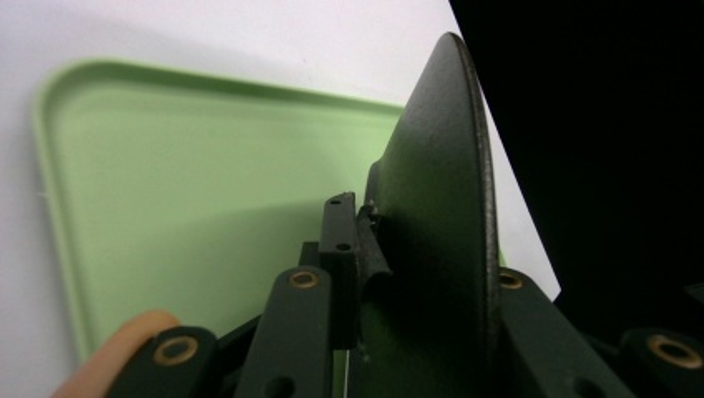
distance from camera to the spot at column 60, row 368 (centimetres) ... 12.9
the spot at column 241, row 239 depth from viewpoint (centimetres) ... 19.6
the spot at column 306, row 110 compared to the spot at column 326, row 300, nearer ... spot at column 326, row 300
